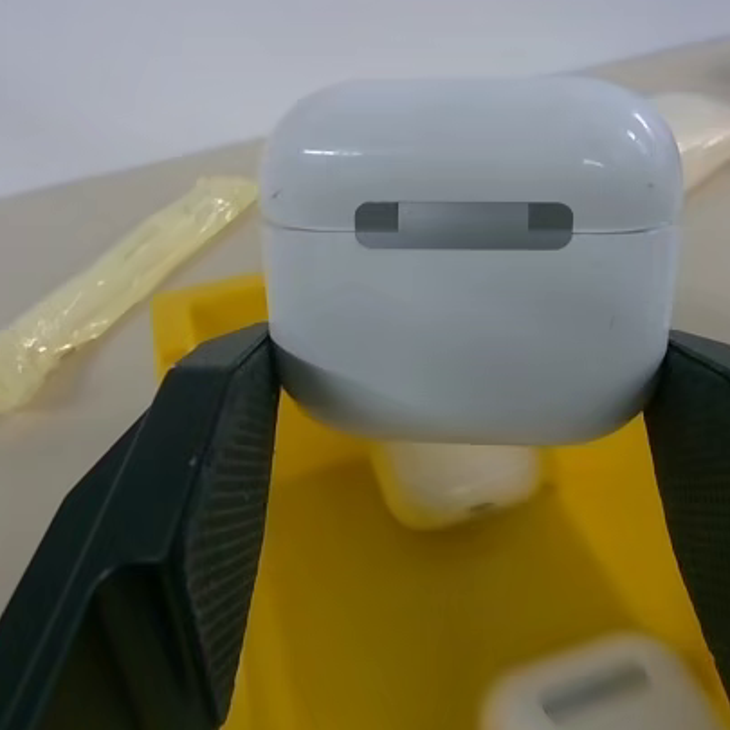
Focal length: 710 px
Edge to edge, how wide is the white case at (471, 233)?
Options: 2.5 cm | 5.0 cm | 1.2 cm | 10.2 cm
5.0 cm
